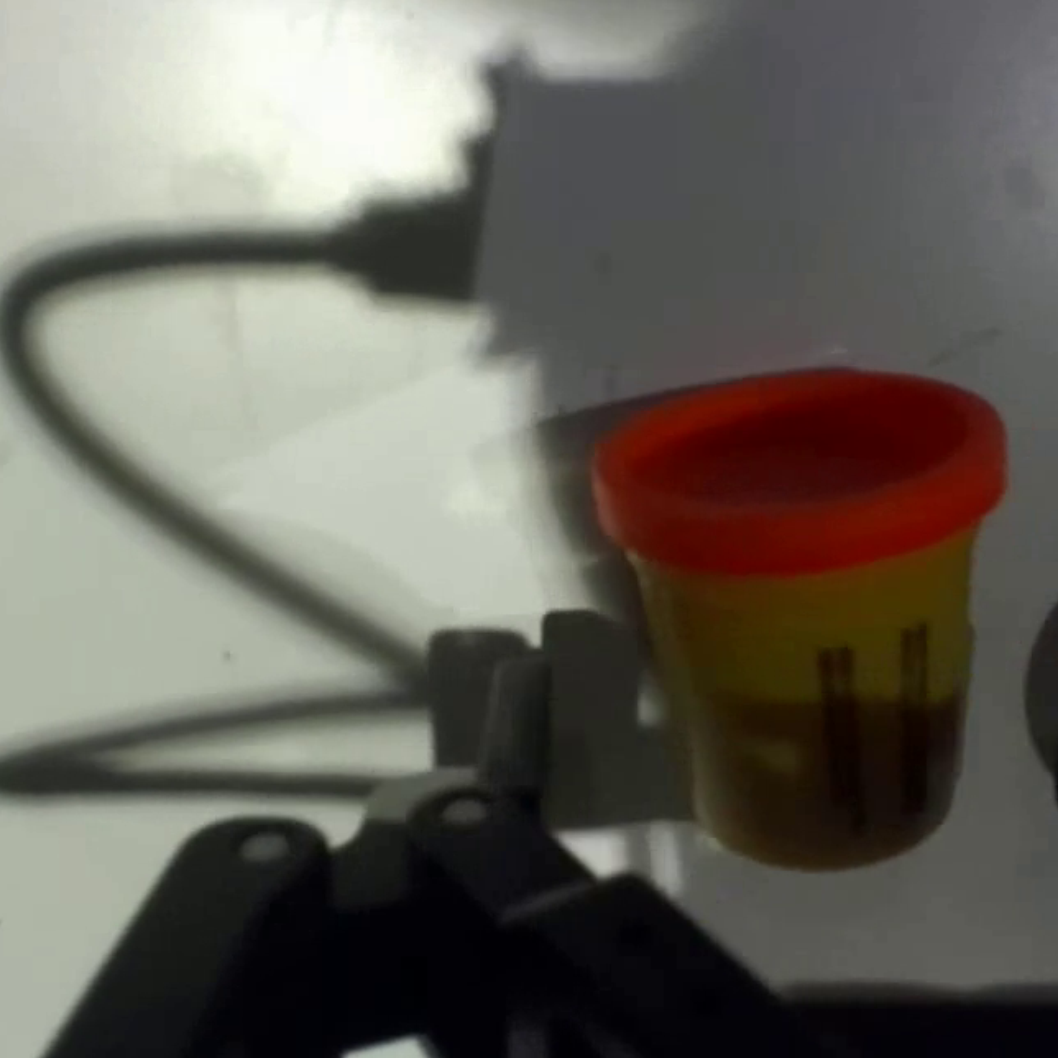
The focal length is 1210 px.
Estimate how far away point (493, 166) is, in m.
0.167
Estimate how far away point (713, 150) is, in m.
0.167
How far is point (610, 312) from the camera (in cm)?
17.3
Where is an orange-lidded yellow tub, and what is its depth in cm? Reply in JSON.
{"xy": [815, 664], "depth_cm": 14.4}
